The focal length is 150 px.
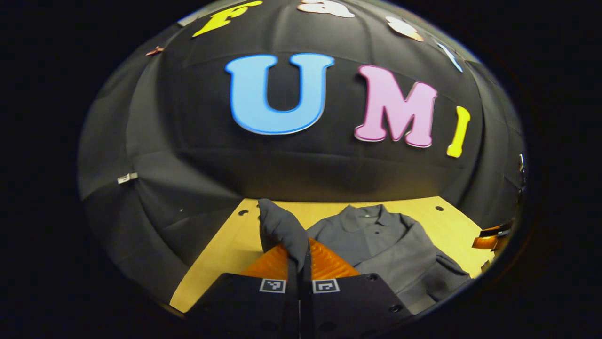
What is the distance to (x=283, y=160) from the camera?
511 millimetres

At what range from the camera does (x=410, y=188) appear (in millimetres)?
573

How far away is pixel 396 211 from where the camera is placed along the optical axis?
0.552 m

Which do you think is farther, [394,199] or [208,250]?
[394,199]

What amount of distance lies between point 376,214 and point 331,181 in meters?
0.250

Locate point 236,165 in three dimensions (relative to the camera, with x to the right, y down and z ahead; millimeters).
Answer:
(-234, -25, 523)

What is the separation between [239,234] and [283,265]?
418 mm

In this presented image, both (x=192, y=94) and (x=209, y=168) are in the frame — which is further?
(x=209, y=168)

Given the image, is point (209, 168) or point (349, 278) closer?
point (349, 278)

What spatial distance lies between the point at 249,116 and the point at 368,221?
0.595 m

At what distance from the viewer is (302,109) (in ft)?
1.362

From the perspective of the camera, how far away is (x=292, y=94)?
392mm

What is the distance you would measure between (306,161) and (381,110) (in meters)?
0.326

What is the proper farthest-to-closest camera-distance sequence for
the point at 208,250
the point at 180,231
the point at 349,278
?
the point at 180,231
the point at 208,250
the point at 349,278

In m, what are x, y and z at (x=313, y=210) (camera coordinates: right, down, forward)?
(0.056, 0.179, 0.600)

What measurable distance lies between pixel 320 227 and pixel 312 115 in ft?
1.393

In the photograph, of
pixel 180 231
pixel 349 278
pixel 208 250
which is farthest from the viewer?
pixel 180 231

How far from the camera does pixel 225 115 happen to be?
1.357ft

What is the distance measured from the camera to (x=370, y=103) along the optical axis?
0.402 meters

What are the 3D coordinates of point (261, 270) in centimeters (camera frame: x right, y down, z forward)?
(-2.6, 7.6, 7.9)

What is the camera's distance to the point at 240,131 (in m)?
0.447

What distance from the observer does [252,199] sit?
2.150 ft

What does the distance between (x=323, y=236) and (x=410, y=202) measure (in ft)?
1.687
